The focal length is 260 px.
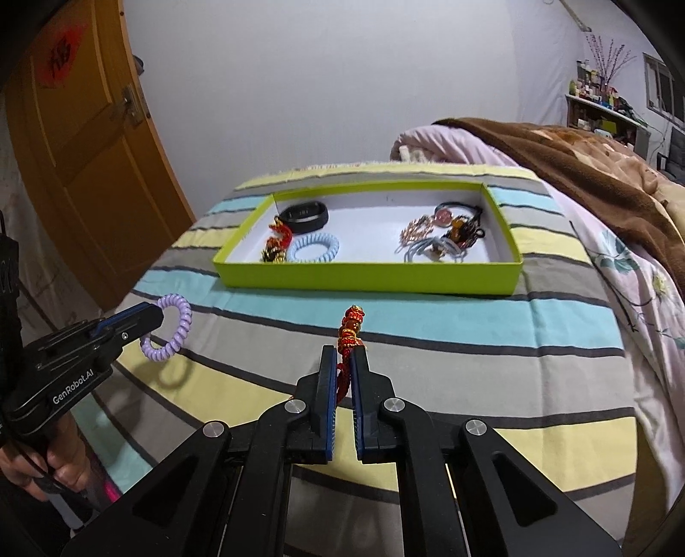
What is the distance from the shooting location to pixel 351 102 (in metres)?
1.067

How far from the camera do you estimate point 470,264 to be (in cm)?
17.2

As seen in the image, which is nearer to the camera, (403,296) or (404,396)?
(404,396)

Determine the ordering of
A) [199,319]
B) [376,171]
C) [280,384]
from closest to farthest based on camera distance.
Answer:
[280,384] → [199,319] → [376,171]

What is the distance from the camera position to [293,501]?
0.364 ft

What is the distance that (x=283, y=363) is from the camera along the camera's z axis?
7.28 inches

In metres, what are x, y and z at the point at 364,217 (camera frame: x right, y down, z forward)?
(0.028, -0.083, 0.303)

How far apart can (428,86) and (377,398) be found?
5.021 ft

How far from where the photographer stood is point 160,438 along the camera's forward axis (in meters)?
0.145

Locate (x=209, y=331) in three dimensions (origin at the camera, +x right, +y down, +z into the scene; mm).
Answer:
(-122, 41, 222)

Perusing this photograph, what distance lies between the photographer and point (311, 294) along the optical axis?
229 millimetres

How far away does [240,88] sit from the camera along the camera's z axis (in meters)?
0.916

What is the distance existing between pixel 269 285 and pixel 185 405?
13.3 centimetres

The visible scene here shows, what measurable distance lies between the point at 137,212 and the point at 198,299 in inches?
40.17

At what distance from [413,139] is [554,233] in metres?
0.535

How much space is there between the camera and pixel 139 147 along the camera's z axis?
27.14 inches

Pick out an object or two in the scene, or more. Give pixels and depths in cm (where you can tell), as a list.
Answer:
- black band (306, 212)
- red-gold charm (278, 244): 28.6 cm
- blue spiral tie (312, 248)
- red beaded cord charm (351, 327)
- brown blanket (577, 167)
- lime-green box (367, 279): 20.5 cm

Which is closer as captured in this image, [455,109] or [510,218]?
[510,218]
